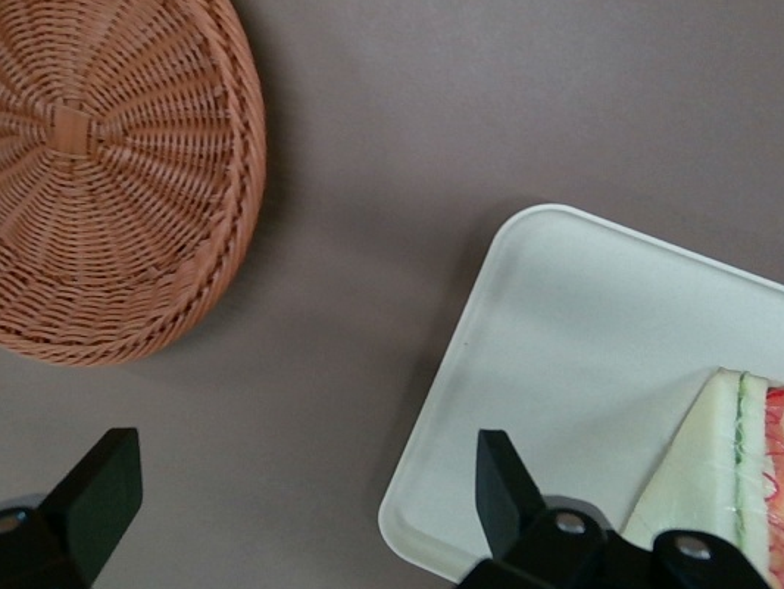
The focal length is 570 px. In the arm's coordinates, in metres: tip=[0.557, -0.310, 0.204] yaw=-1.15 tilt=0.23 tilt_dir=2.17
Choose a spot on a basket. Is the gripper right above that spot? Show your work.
Basket: pixel (75, 149)
Spot straight below the gripper: (408, 271)
Gap right in the picture ≈ -0.220 m
Gap up in the picture ≈ 0.077 m
Picture right, in the arm's axes = (cos(yaw), sin(yaw)) = (cos(-1.15), sin(-1.15)) = (0.408, -0.913)
Picture up, in the arm's axes = (-sin(yaw), cos(yaw)) = (0.913, 0.408)
Move = gap right × picture right + gap up × picture up = -0.220 × (0.408, -0.913) + 0.077 × (0.913, 0.408) = (-0.019, 0.232) m
Target = tip + move = (0.557, -0.310) + (-0.019, 0.232) = (0.538, -0.078) m
Length of the move = √((-0.019)² + 0.232²) = 0.233 m
Lined up (within 0.02 m)? 0.233 ≥ 0.02, so no
